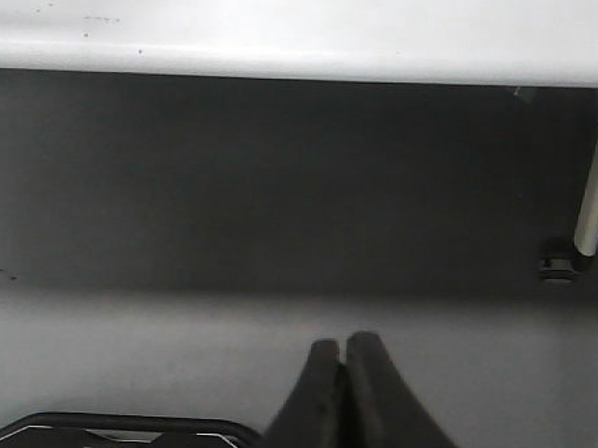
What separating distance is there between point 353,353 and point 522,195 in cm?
104.2

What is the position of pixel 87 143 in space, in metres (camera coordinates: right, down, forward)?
(-0.364, -0.140, 1.145)

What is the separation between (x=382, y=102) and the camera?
1.131 metres

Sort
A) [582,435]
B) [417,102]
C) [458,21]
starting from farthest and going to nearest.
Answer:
[417,102]
[582,435]
[458,21]

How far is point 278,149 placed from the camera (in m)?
1.123

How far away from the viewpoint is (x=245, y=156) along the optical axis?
1123 millimetres

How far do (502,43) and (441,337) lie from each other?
732 mm

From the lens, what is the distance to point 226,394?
1017mm

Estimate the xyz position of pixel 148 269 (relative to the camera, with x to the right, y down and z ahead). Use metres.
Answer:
(-0.245, 0.074, 1.082)

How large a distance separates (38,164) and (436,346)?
2.421 feet

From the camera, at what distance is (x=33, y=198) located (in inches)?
44.38

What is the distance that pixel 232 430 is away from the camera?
952 mm

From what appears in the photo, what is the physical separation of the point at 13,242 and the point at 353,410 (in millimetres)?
1126

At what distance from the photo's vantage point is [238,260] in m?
1.078

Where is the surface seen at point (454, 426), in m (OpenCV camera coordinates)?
(0.242, 0.316, 0.994)

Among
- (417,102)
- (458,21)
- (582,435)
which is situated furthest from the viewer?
(417,102)

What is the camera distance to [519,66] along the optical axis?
364mm

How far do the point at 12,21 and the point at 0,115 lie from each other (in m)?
0.856

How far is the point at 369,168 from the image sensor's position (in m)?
1.107

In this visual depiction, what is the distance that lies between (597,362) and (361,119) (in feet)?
1.843

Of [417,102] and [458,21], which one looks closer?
[458,21]
